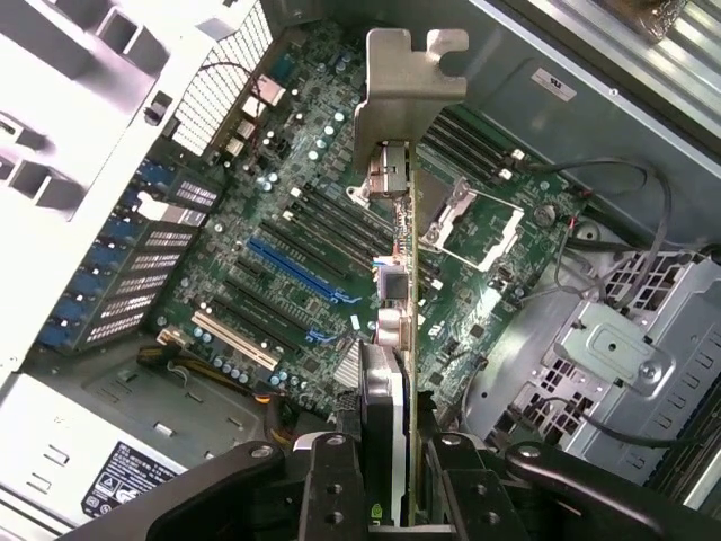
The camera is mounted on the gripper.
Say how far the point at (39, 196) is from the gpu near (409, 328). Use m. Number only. 0.383
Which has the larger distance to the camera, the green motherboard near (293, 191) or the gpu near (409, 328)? green motherboard
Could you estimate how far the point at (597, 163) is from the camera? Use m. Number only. 0.350
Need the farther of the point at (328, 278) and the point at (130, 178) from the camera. point at (328, 278)
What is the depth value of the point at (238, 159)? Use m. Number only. 0.393
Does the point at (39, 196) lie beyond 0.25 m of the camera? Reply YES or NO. YES
